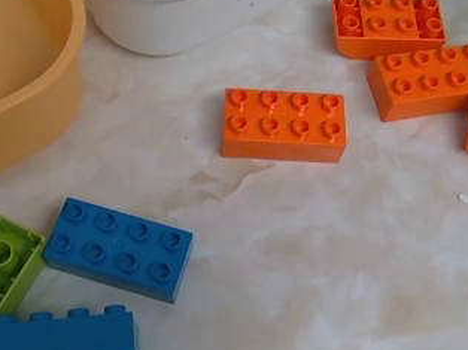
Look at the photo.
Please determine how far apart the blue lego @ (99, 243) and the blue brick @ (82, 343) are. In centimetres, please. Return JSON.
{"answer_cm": 4.8}
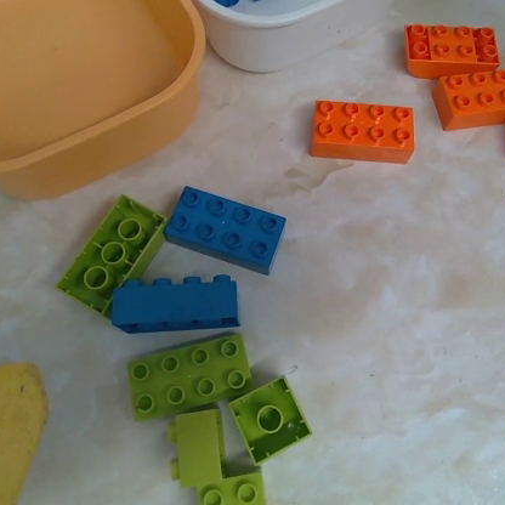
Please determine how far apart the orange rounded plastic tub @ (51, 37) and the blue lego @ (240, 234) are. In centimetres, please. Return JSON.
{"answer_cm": 21.2}
